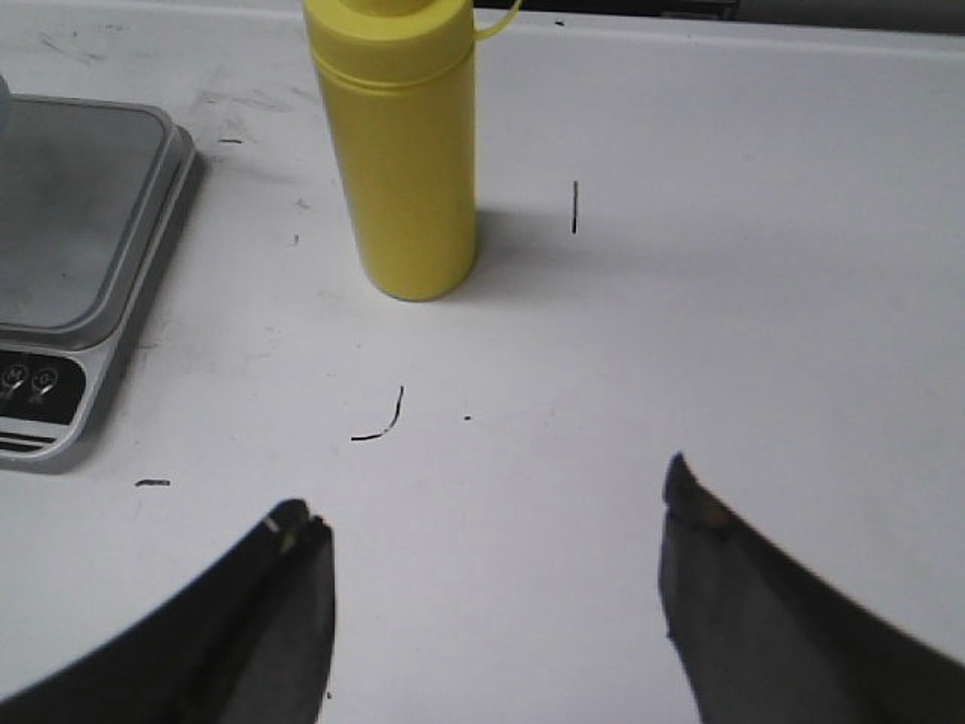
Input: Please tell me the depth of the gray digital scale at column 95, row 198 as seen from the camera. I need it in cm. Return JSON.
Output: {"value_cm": 37.6}
